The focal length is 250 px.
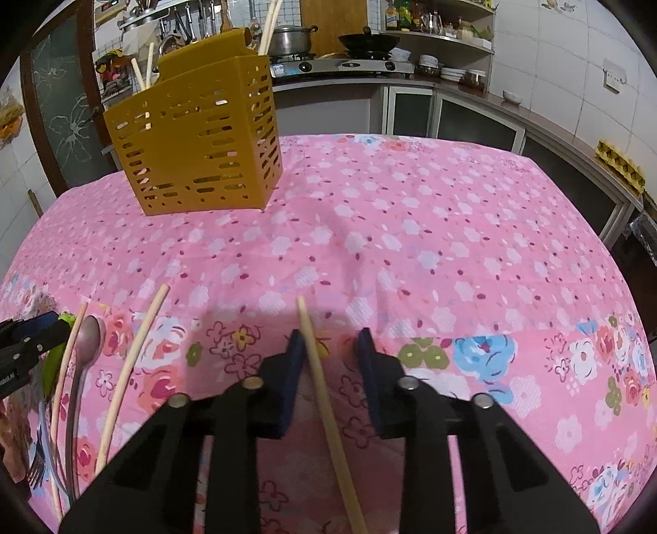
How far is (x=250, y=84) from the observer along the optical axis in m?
0.144

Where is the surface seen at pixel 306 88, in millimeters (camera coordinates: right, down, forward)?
(-93, -740, 842)

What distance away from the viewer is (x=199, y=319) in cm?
13.7

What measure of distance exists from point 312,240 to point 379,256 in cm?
4.8

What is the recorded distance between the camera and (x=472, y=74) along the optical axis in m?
1.037

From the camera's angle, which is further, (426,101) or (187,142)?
(426,101)

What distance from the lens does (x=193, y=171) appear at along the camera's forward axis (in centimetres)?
18.4

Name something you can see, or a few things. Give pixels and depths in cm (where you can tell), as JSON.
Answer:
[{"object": "pale wooden chopstick", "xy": [320, 377], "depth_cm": 11.4}, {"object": "metal spoon", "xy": [88, 336]}, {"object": "fork", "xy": [37, 468]}, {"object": "yellow slotted utensil holder", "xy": [197, 143], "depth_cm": 16.5}]

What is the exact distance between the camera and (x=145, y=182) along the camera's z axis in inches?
7.52

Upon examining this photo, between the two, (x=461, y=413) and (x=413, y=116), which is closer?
(x=461, y=413)

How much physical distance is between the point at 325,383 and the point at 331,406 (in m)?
0.011

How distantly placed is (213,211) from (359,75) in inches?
42.33

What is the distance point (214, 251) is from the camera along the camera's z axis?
0.574 ft

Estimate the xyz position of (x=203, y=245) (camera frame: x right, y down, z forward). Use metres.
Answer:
(-0.098, -0.019, 0.180)

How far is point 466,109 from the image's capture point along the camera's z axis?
34.08 inches

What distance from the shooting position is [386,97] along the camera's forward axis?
94.1 centimetres

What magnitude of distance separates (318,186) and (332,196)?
2.1cm

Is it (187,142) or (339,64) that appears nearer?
(187,142)
